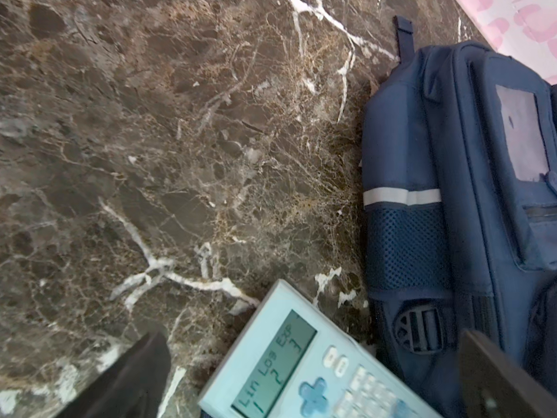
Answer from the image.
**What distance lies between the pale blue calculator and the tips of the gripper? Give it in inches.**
About 5.2 inches.

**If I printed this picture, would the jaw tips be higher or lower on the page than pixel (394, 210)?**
The jaw tips are lower in the picture.

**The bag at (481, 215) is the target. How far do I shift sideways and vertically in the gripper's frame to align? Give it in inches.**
Move the gripper 5.0 inches right and 1.8 inches down.

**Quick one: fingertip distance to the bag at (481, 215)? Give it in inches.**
The fingertips are 7.4 inches from the bag.

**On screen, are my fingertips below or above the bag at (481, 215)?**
The fingertips appear below the bag at (481, 215) in the frame.

